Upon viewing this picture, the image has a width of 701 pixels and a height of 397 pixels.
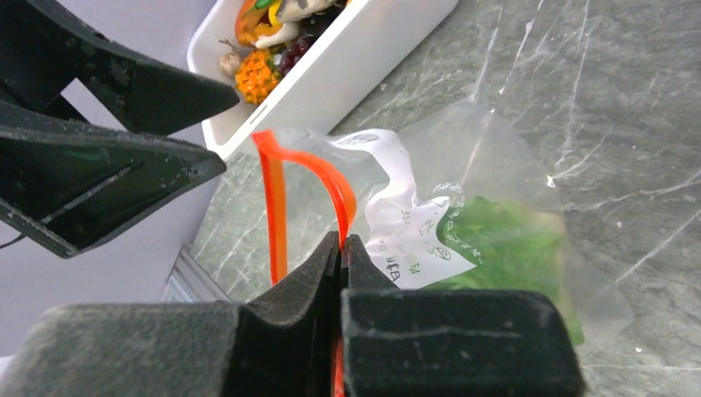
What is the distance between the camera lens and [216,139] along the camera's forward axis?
517 mm

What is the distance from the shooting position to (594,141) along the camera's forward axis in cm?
35.7

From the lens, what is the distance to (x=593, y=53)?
376mm

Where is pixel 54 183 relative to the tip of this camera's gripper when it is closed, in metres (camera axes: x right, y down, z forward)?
(-0.130, -0.025, 0.010)

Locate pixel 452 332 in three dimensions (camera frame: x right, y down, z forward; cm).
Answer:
(0.9, 1.2, 3.2)

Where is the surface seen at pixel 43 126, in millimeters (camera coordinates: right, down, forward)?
(-124, -28, 140)

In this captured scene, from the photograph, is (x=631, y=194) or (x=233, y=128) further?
(x=233, y=128)

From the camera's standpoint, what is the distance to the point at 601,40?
0.374 m

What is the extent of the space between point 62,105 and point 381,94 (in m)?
0.410

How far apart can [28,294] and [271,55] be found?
577 mm

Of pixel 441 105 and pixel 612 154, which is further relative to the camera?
pixel 441 105

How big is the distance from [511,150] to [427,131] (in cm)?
11.0

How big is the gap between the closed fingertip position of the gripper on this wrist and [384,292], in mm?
114

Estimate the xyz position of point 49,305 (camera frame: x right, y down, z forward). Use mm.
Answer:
(-548, 193, 631)

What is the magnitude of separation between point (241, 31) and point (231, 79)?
8.8 centimetres

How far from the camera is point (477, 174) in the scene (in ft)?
1.348

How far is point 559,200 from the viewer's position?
14.31 inches

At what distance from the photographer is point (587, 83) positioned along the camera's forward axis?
373 millimetres

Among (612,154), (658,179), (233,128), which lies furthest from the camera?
(233,128)

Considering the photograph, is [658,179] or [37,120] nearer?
[37,120]

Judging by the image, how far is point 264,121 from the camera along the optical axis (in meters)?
0.465

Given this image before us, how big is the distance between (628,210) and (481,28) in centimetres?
28.3

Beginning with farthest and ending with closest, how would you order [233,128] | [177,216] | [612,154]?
[177,216]
[233,128]
[612,154]

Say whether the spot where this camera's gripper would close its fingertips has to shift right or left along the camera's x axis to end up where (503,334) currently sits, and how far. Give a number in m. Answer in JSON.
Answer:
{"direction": "right", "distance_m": 0.019}

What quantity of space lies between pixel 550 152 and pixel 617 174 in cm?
6.5

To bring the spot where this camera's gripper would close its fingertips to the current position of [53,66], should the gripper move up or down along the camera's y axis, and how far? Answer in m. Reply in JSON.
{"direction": "up", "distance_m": 0.090}

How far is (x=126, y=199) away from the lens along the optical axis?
17.2cm
